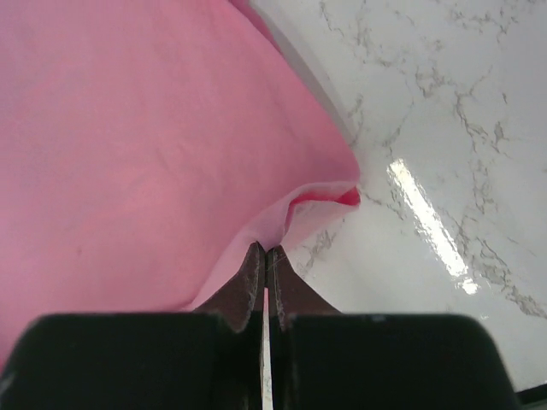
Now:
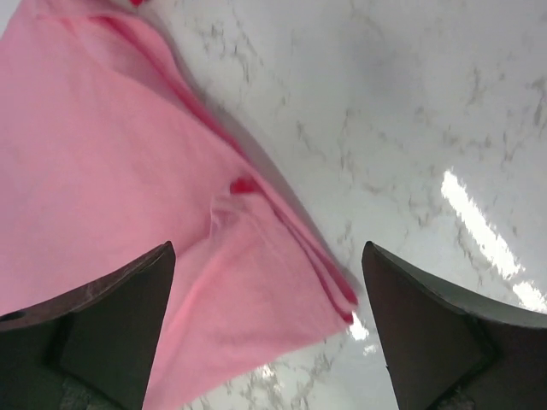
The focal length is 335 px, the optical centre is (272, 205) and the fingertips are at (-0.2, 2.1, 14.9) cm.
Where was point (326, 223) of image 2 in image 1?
[340, 97]
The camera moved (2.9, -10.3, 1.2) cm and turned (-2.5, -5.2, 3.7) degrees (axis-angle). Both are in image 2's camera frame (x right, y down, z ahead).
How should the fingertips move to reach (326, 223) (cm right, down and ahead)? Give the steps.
In image 1: (340, 97)
Lens distortion: small
Without the rotation = (340, 97) rotated by (2.5, 5.2, -3.7) degrees = (366, 73)
Parallax in y = 73 - 223 = -150 px
Pixels from centre = 73 - 205 = -132 px
Depth = (focal length * move down - pixels from centre * move ahead) / parallax = (335 * (-10.3) - (-132) * 1.2) / (-150) = (-3450.5 - (-158.4)) / (-150) = -3292.1 / (-150) = 21.9 cm
Right of the camera = (x - centre x) * depth / focal length = (326 - 272) * 21.9 / 335 = 3.5 cm
Down from the camera = (y - centre y) * depth / focal length = (223 - 205) * 21.9 / 335 = 1.2 cm
Offset = (right, down, depth) - fingertips = (3.5, 1.2, 21.9) - (-0.2, 2.1, 14.9) = (3.7, -0.9, 7.0) cm
Is that point where the fingertips would close? no
